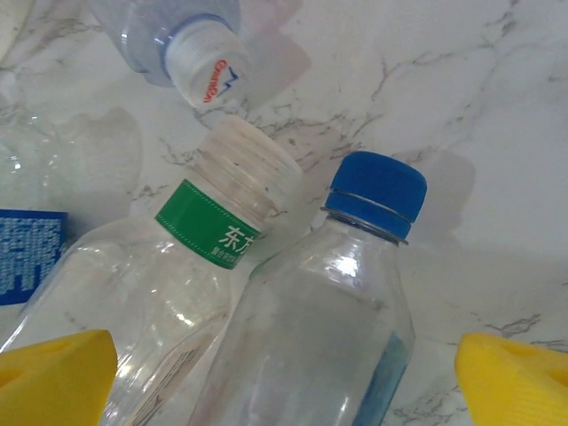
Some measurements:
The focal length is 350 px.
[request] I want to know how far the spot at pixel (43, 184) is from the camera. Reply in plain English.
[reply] Relative to the camera, the spot at pixel (43, 184) sits at a depth of 8.0 in.
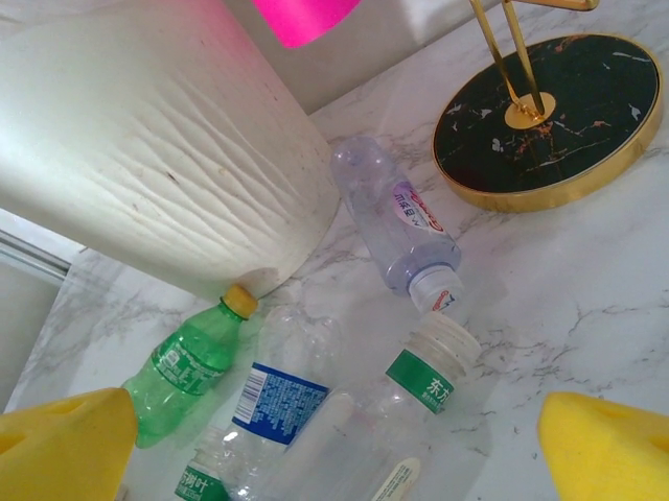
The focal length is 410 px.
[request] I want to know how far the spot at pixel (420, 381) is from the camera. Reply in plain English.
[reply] Relative to the camera, the spot at pixel (420, 381) sits at a depth of 8.9 in.
